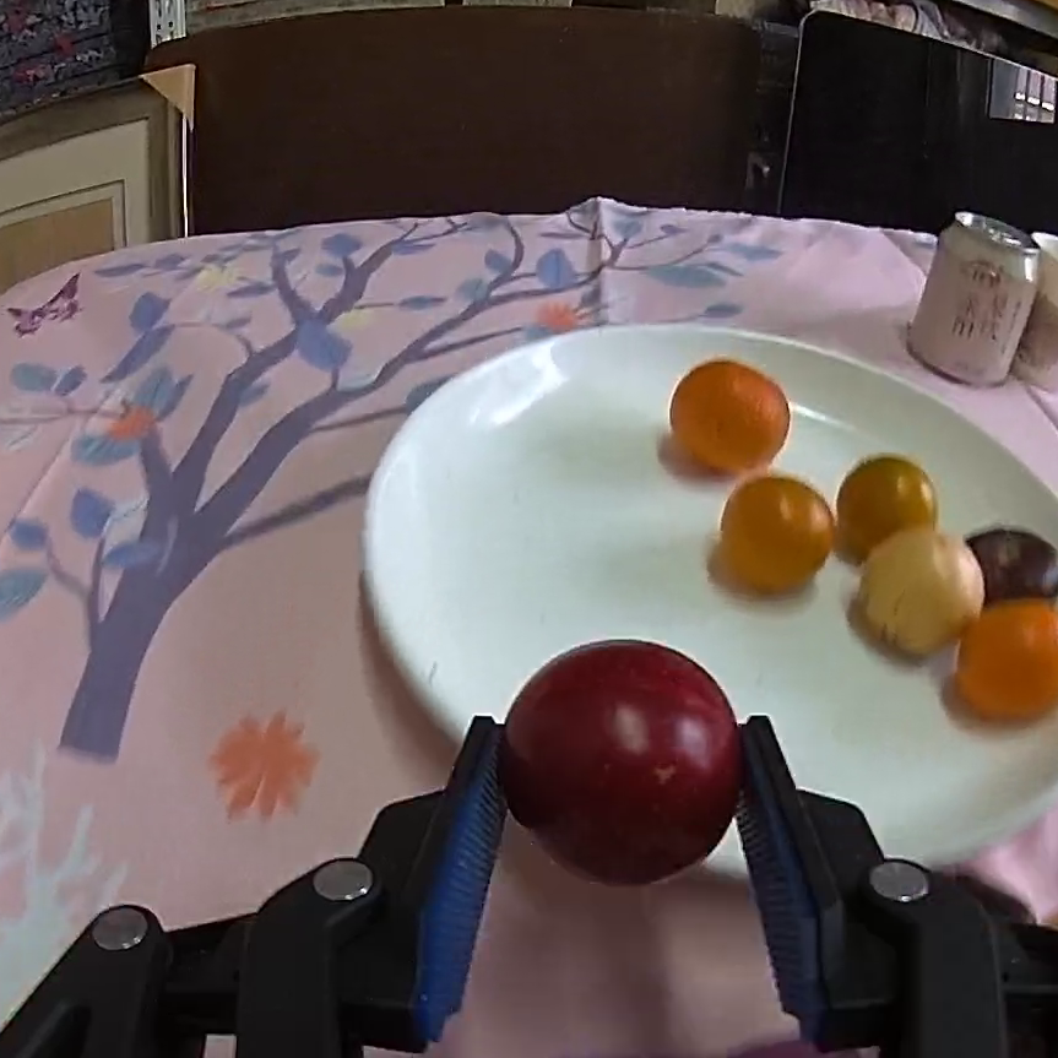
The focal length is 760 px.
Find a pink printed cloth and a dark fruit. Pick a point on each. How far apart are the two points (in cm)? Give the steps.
Pink printed cloth: at (66, 662), depth ≈ 20.2 cm
Dark fruit: at (618, 755), depth ≈ 10.0 cm
Difference in the image plane ≈ 18.5 cm
Depth difference = 20.2 − 10.0 = 10.2 cm
Straight-line distance = √(difference in the image plane² + depth difference²) = √(18.5² + 10.2²) = 21.1 cm
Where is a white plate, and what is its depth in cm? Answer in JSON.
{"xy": [530, 524], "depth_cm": 26.2}
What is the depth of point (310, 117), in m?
0.866
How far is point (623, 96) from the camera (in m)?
0.942
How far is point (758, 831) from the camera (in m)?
0.096
